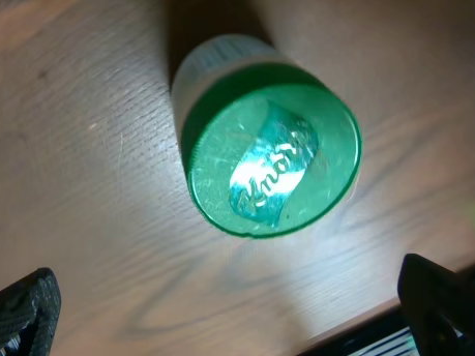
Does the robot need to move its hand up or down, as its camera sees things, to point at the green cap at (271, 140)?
Up

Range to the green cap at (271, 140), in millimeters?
121 millimeters

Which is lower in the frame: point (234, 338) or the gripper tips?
Point (234, 338)

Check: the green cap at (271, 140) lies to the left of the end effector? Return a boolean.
False

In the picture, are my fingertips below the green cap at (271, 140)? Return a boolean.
True

